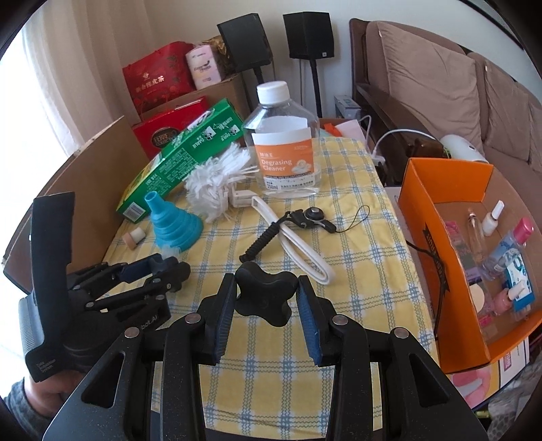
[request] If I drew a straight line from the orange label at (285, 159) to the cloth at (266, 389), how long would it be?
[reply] 210 millimetres.
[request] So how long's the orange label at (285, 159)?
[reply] 58 millimetres.
